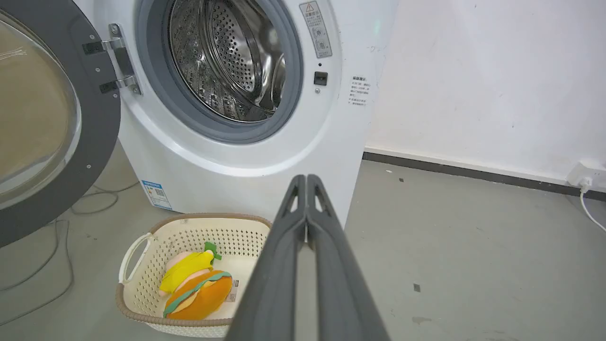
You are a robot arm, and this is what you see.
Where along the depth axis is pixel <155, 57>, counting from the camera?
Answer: 18.3 in.
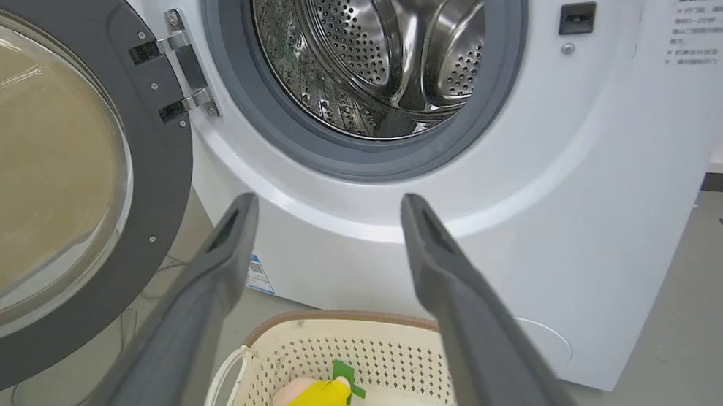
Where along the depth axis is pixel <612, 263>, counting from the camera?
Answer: 14.2 in.
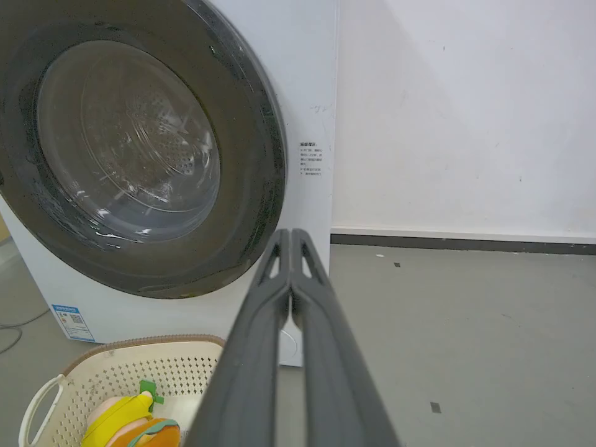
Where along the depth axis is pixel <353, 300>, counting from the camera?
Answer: 33.3 in.
